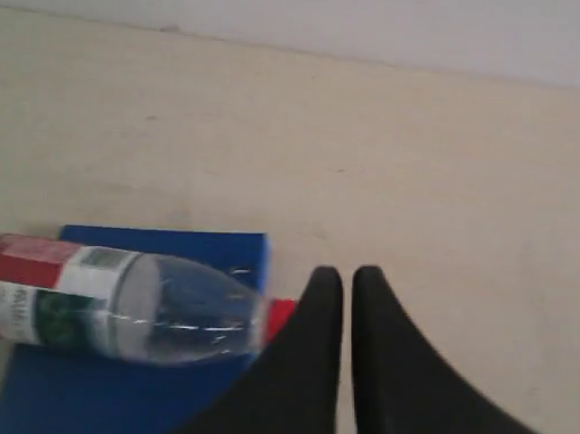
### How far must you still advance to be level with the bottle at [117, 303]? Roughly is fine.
17 centimetres from the fingertips.

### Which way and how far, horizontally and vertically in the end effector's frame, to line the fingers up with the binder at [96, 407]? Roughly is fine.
The gripper should go 15 centimetres to the left and 18 centimetres down.

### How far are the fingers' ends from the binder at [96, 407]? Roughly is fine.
approx 29 centimetres

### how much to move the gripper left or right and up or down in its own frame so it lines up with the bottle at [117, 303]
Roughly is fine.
The sideways and vertical offset from the gripper's axis to the bottle at [117, 303] is 13 centimetres to the left and 11 centimetres down.

